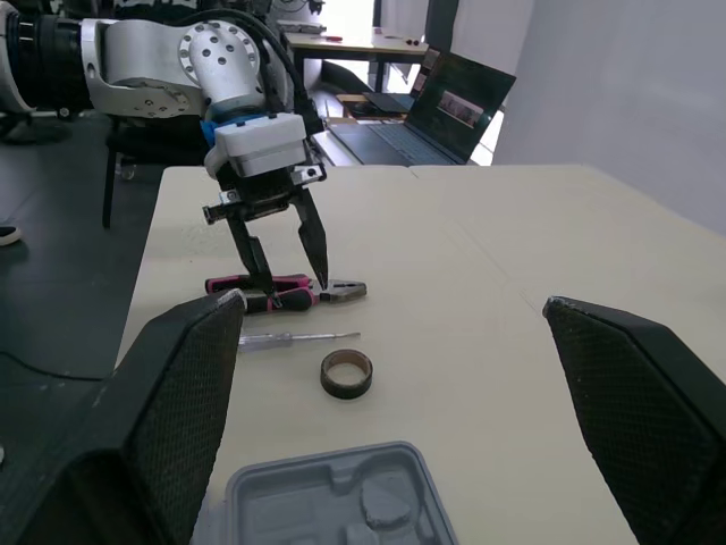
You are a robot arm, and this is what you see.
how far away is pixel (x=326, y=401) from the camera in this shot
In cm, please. 33.1
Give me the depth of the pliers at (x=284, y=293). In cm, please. 40.9
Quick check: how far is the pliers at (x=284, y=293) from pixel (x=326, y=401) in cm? 11.9
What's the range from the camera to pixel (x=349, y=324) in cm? 40.3
